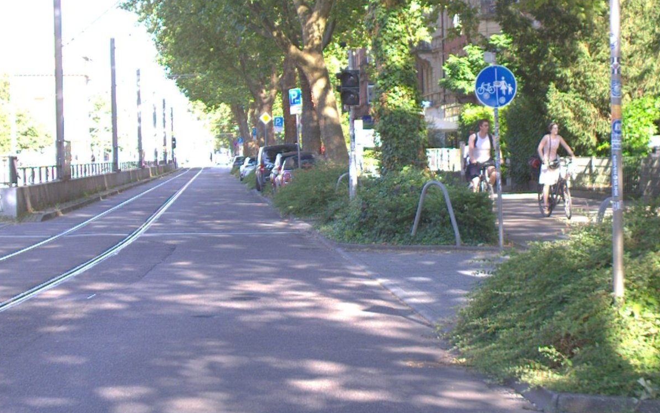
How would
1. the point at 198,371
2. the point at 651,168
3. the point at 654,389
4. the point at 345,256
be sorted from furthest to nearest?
1. the point at 651,168
2. the point at 345,256
3. the point at 198,371
4. the point at 654,389

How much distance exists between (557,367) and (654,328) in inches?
25.4

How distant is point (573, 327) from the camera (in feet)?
39.8

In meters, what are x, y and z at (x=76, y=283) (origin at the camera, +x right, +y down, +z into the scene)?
(-3.15, 0.95, 23.58)

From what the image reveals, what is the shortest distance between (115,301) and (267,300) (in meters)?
1.65

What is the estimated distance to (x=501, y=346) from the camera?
13.6 m

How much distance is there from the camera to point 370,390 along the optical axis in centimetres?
1244

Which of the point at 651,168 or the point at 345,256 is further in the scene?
the point at 651,168

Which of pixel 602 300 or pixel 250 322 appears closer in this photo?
pixel 602 300

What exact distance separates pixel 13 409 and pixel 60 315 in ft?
22.6

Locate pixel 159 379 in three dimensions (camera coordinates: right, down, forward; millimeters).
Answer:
(-1190, 1202, 13287)

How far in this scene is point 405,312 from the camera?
19.2 m

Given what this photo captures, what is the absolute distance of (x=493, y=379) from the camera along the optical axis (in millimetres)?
12477

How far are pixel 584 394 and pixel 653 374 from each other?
41cm

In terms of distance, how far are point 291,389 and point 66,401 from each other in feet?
4.89

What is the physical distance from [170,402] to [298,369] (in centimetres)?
199

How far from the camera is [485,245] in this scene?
2746 cm

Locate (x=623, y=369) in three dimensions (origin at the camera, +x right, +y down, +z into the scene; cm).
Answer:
(168, 93, 1097)

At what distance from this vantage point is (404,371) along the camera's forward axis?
1383cm

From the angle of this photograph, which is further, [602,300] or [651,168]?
[651,168]

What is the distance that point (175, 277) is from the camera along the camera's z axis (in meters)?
25.0

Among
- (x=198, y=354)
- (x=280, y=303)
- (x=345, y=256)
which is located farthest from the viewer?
(x=345, y=256)

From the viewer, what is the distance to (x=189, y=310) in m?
19.2
